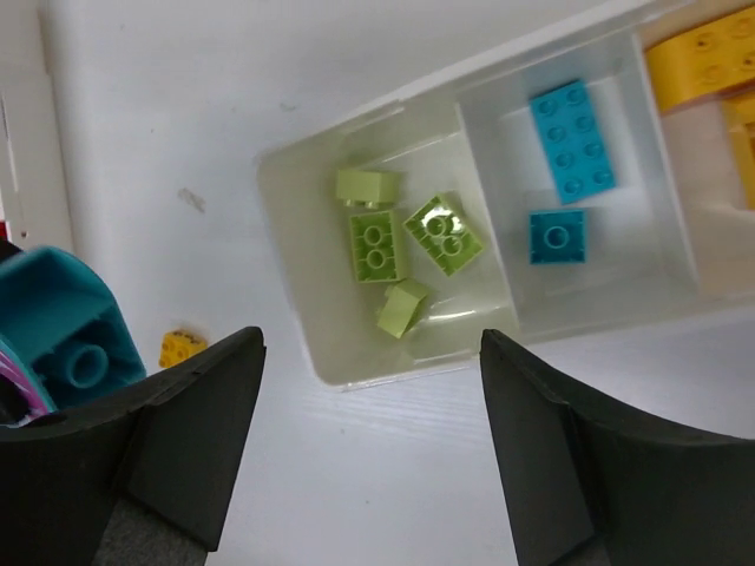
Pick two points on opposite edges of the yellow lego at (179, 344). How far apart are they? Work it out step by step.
Actual span ≈ 3.5 cm
Edge pixels: (160, 355), (197, 335)
Apparent span = √((197 - 160)² + (355 - 335)²) = 42 px
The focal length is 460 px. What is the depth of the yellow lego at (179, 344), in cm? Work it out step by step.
Distance from the camera = focal length × actual span / apparent span = 460 × 3.5 / 42 = 38.3 cm
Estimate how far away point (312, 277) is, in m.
0.282
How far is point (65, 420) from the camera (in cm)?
7.6
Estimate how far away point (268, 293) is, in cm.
37.8
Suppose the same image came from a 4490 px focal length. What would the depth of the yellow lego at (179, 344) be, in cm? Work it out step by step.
Distance from the camera = focal length × actual span / apparent span = 4490 × 3.5 / 42 = 374.2 cm
